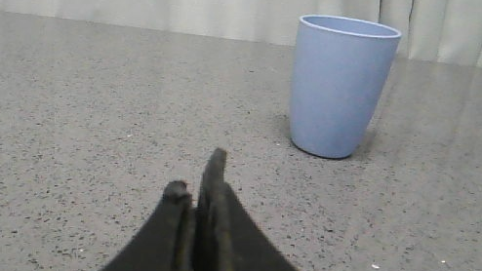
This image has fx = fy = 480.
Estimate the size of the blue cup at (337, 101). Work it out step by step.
True size: about 12.2 cm
Opposite edges: (328, 158), (351, 19)
Apparent size = sqrt((351 - 328)^2 + (158 - 19)^2) = 141 px
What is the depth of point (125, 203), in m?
0.297
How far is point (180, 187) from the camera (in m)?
0.114
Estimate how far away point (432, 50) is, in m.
0.801
